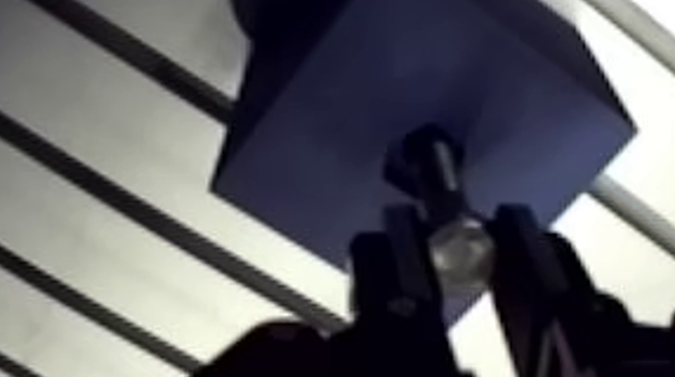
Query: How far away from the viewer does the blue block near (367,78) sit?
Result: About 202 mm
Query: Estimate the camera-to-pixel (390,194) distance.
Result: About 217 mm
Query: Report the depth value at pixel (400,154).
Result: About 212 mm
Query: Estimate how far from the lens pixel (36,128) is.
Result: About 290 mm
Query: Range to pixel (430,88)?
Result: About 203 mm
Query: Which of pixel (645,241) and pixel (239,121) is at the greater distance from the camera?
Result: Pixel (645,241)
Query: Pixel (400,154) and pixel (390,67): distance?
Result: About 22 mm
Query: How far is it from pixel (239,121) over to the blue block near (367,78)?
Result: About 40 mm
